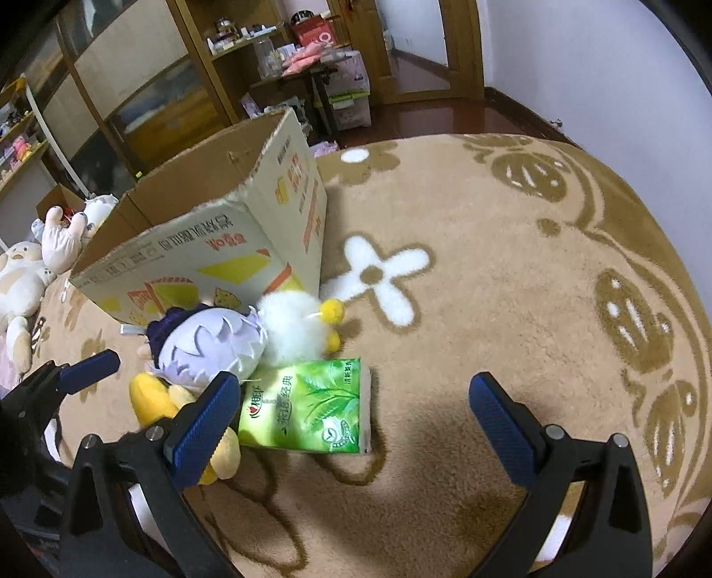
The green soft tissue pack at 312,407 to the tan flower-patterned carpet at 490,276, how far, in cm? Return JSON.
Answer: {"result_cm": 14.5}
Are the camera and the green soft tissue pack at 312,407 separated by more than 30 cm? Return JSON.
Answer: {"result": false}
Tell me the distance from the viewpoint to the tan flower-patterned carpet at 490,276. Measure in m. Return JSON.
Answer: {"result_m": 0.178}
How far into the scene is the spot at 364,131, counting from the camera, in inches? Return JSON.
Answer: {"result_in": 51.8}
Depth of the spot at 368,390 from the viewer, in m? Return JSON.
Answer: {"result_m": 0.152}
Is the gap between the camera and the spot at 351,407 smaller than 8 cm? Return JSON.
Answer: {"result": false}
